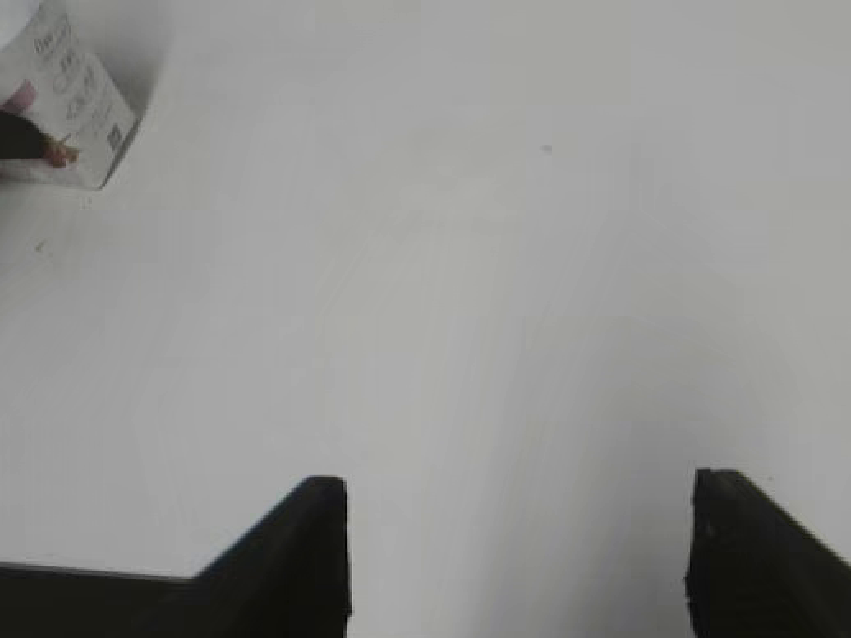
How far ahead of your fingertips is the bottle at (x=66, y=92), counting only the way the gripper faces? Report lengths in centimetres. Around 30.0 cm forward.
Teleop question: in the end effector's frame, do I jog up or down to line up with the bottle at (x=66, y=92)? It's up in the gripper's frame.
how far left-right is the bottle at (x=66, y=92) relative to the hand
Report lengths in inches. Approximately 8.0 in left.
